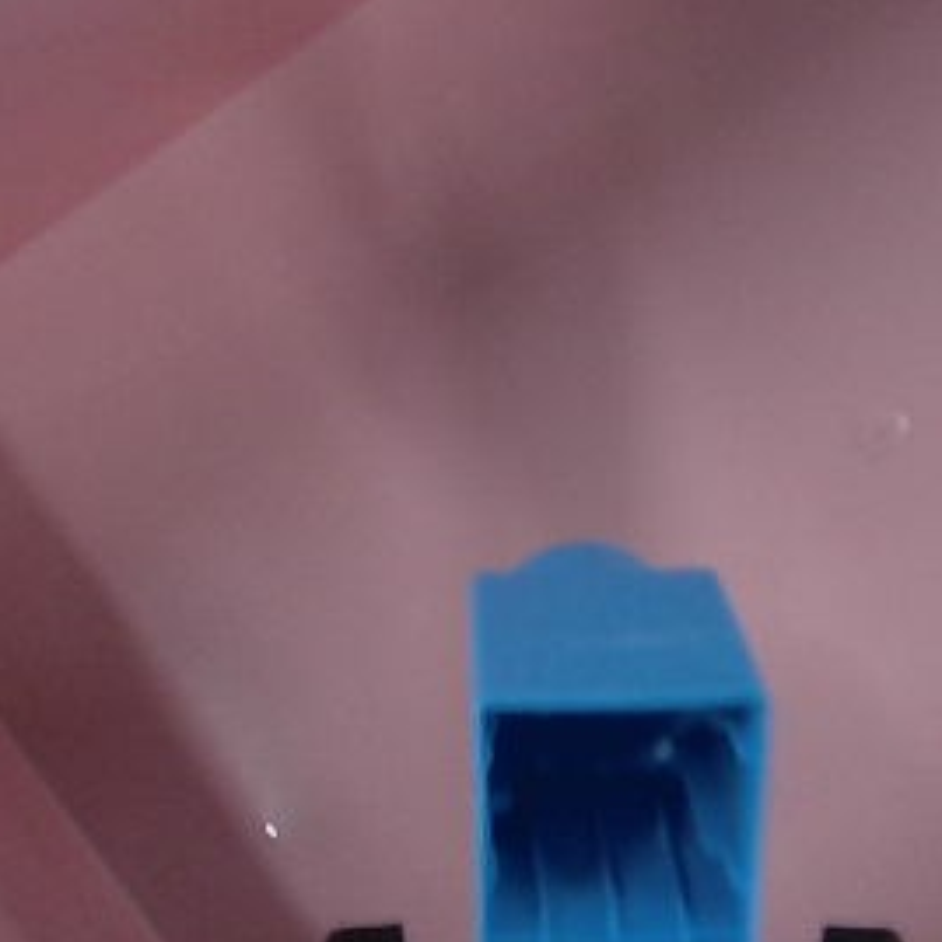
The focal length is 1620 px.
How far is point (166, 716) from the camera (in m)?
0.281
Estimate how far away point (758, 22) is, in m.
0.284
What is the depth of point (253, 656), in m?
0.281
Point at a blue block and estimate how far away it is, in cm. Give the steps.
Position in the image: (621, 705)
Endpoints: (481, 901), (754, 901)
Size in the image = 754 − 481 = 273 px
Physical size ≈ 2.9 cm
Depth = focal length × physical size / size in the image = 1620 × 2.9 / 273 = 17.2 cm
